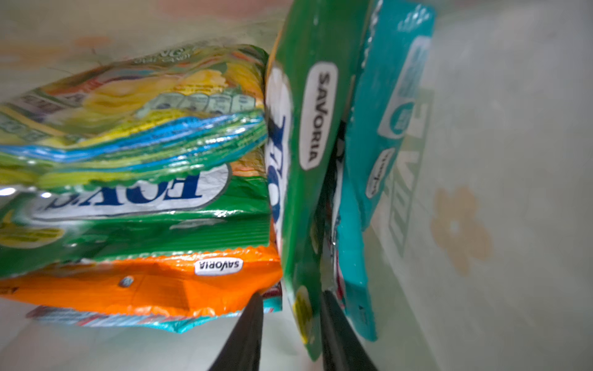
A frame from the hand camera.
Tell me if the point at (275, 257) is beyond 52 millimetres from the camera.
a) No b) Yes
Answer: b
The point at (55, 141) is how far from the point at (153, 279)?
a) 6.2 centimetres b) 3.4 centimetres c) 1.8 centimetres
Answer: a
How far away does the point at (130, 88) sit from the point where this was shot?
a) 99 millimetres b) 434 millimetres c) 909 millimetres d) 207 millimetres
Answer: a
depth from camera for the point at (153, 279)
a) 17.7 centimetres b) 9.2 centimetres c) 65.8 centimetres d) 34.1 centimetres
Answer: b
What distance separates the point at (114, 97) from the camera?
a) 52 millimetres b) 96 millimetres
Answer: b
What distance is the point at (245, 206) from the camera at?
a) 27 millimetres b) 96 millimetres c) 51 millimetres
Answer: b
